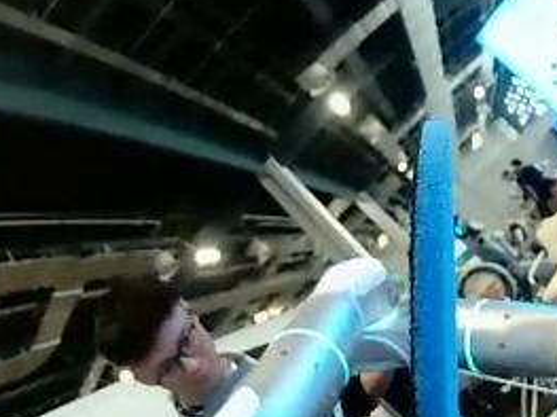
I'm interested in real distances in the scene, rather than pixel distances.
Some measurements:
From the spot at (392,89) to the spot at (68,255) it is 17 ft.
The estimated depth of the spot at (358,43) from the camera is 19 ft.
Looking at the spot at (68,255) and the spot at (532,358), the camera sits closer to the spot at (532,358).
Between the spot at (329,34) and the spot at (392,89), the one lying at greater depth is the spot at (392,89).
Relative to the camera, the spot at (479,204) sits at a depth of 19 ft.
Straight-line distance, the spot at (329,34) to the spot at (532,358): 19 ft.
Looking through the camera, the spot at (373,11) is about 18 ft away.
